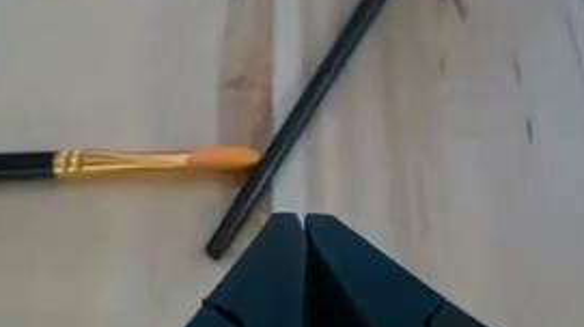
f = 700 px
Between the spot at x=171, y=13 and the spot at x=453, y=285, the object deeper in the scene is the spot at x=171, y=13.
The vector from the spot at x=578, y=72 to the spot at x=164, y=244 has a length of 4.4 inches.
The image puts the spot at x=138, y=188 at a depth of 7.4 inches.
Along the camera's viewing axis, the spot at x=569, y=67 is 7.0 inches out.
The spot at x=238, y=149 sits 7.2 inches from the camera.
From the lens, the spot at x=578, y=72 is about 7.0 inches away.
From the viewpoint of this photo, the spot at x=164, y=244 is 7.1 inches away.
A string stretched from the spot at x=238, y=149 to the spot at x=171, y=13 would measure 2.0 inches.
